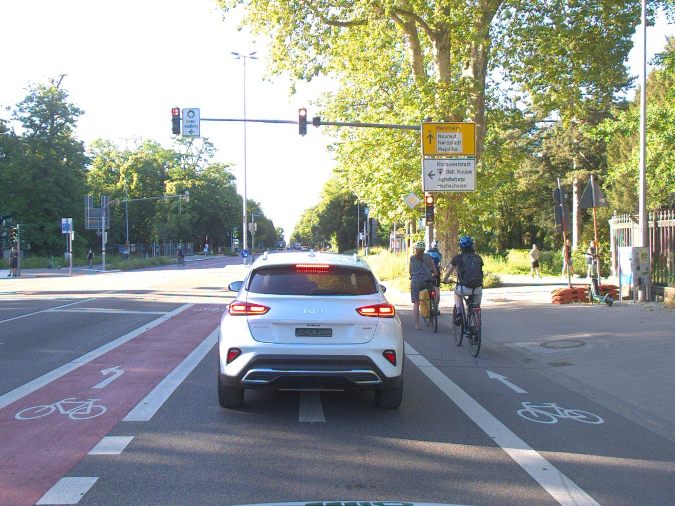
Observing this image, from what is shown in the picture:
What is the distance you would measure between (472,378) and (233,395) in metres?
3.42

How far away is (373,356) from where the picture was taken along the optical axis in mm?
6042

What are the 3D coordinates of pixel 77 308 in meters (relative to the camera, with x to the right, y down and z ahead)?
(-6.37, 1.31, 16.58)

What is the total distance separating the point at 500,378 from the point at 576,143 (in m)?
71.7

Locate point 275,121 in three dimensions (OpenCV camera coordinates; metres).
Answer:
(-2.07, -4.16, 22.53)

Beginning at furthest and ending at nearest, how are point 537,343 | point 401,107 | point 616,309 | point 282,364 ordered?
point 401,107
point 616,309
point 537,343
point 282,364

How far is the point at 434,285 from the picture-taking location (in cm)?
1361

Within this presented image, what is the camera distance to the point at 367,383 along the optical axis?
20.0 feet

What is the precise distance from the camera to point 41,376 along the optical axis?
26.8ft

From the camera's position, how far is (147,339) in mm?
11446

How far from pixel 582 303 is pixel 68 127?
60350mm

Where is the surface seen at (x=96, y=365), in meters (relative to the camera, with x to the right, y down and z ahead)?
(-3.15, 1.41, 8.86)

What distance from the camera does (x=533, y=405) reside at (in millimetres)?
7055

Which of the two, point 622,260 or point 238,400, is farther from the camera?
point 622,260

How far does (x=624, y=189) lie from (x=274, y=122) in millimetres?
34741

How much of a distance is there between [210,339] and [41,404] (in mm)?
4989

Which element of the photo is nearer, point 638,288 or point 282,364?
point 282,364

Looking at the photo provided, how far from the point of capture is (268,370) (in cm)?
604

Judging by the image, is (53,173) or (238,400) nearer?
(238,400)

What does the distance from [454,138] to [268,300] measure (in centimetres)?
1735

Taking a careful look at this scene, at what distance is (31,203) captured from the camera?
2389 inches

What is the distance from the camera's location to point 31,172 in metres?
59.4

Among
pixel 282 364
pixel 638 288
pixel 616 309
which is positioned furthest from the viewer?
pixel 638 288
